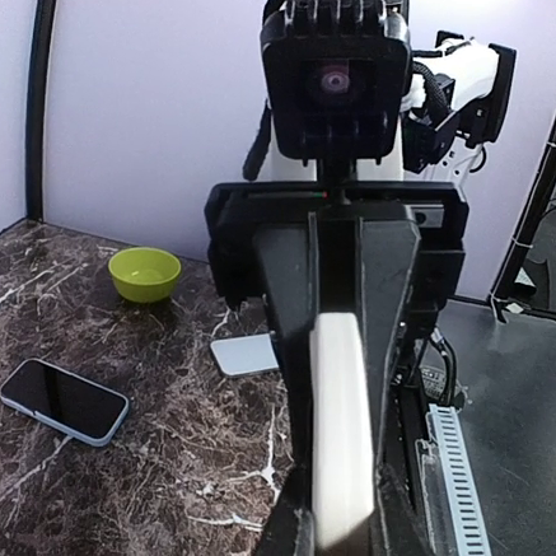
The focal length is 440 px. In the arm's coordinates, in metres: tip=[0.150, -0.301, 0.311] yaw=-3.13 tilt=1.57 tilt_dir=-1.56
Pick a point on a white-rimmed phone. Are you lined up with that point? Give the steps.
White-rimmed phone: at (64, 400)
Spot straight below the gripper: (342, 483)
Offset right in the picture ≈ -0.245 m
Offset up in the picture ≈ 0.237 m
Picture right, in the arm's axes = (cos(yaw), sin(yaw)) = (cos(-3.13), sin(-3.13)) = (-1.000, -0.012)
Picture up, in the arm's axes = (-sin(yaw), cos(yaw)) = (0.012, -1.000)
Move = offset right × picture right + offset up × picture up = -0.245 × (-1.000, -0.012) + 0.237 × (0.012, -1.000) = (0.248, -0.234) m
New position = tip + move = (0.150, -0.301) + (0.248, -0.234) = (0.398, -0.535) m
Distance to move = √(0.248² + (-0.234)²) = 0.341 m
Lined up (within 0.02 m)? 0.341 ≥ 0.02, so no
